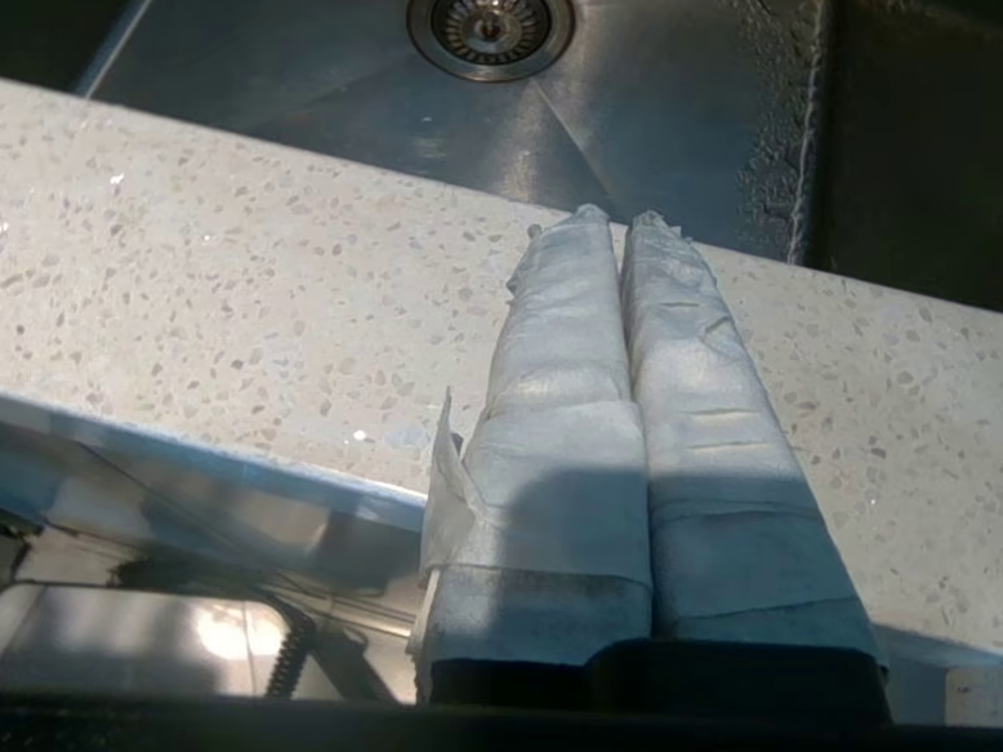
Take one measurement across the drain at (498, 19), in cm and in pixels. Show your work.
Real span: about 11.6 cm
Edge pixels: (408, 19), (571, 19)
Apparent span = 571 - 408 = 163 px
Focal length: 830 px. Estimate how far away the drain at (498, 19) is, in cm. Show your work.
Distance = focal length * real span / apparent span = 830 * 11.6 / 163 = 59.1 cm
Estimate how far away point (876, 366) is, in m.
0.235
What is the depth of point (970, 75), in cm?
34.1
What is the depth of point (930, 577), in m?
0.207
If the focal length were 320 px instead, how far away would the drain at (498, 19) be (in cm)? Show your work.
Distance = focal length * real span / apparent span = 320 * 11.6 / 163 = 22.8 cm
